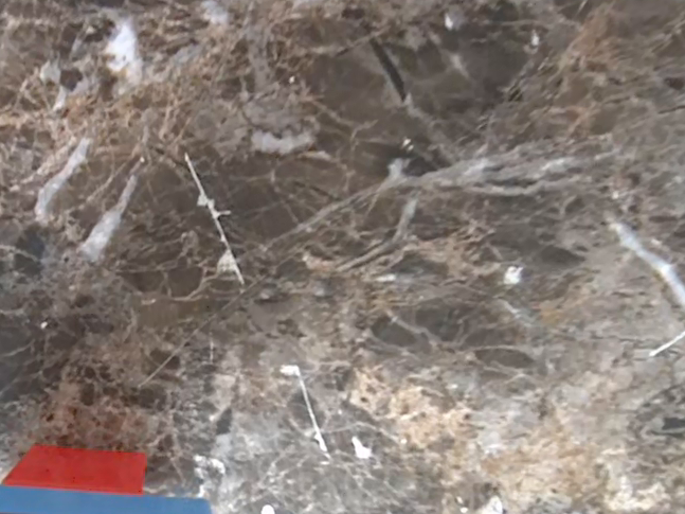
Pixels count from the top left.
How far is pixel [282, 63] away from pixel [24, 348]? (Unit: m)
0.098 m
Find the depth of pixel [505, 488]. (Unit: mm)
209 mm
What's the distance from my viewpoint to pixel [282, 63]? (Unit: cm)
19.8 cm
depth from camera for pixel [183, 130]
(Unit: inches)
7.5 in
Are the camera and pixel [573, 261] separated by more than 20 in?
no
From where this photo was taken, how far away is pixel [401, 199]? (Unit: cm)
20.5 cm
